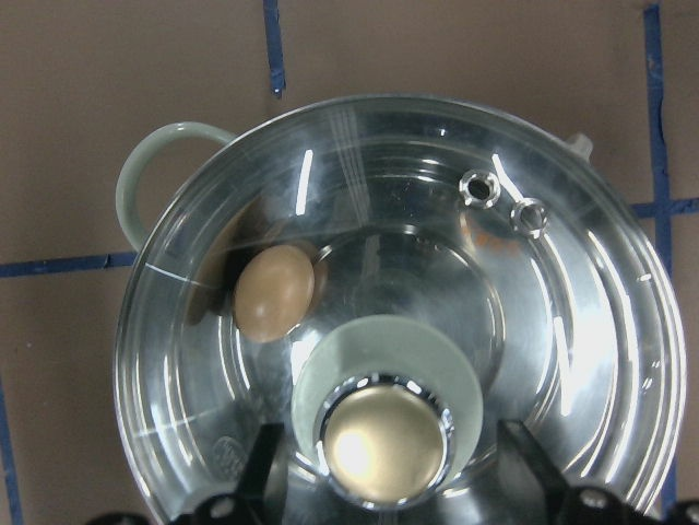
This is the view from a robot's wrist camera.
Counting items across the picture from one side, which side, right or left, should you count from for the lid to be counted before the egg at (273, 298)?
right

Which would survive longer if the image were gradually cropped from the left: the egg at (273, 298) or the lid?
the lid

